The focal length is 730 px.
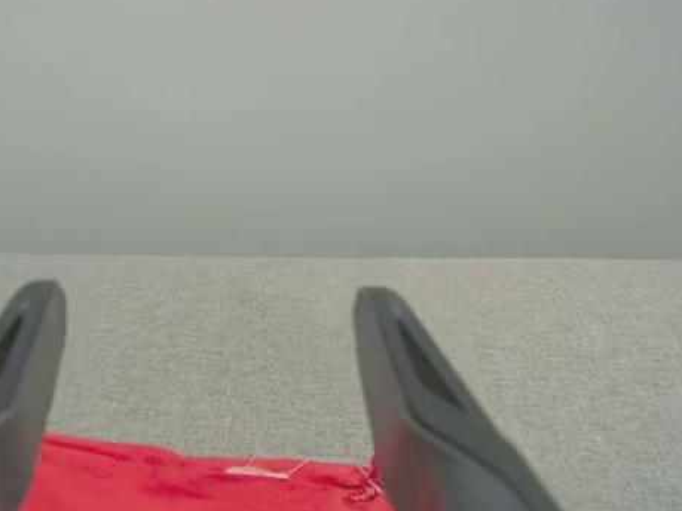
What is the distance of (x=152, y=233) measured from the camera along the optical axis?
641 mm

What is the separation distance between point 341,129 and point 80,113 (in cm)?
21.5

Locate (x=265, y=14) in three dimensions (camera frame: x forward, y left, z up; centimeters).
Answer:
(52.8, 5.5, 17.6)

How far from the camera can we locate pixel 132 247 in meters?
0.65

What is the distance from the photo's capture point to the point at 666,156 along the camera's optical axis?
1.893ft

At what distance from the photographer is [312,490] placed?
0.939 ft

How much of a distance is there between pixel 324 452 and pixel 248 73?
33.5cm

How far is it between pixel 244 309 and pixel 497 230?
0.29m

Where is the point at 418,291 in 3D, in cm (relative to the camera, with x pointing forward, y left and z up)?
(41.7, -4.0, -2.0)

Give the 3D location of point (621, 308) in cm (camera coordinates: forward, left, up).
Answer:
(41.5, -14.1, -2.7)

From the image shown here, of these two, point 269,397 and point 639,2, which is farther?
point 639,2

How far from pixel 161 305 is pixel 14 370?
0.31 m

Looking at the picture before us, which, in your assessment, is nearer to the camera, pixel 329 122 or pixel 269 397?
pixel 269 397

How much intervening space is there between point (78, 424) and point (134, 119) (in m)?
0.33

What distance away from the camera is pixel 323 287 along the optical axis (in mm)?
412

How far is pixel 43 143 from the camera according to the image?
59.6 centimetres

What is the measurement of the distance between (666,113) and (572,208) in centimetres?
9.2

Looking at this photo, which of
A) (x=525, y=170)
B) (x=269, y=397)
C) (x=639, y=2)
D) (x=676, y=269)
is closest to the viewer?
(x=269, y=397)

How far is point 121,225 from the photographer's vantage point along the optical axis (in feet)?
2.09

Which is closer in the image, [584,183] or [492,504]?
[492,504]

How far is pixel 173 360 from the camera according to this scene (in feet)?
1.14

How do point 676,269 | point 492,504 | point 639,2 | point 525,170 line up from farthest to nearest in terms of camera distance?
point 525,170, point 639,2, point 676,269, point 492,504

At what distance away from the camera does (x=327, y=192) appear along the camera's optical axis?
60.6 centimetres
